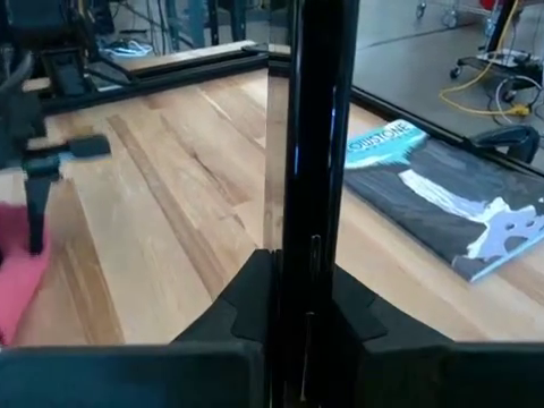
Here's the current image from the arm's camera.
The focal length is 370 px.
Does point (387, 28) lie farther from the camera than point (150, 28)?
Yes
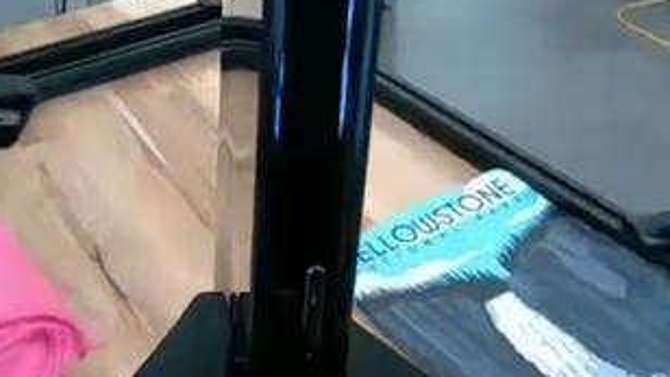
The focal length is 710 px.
Does point (188, 116) lie farther from the camera than point (623, 157)?
No
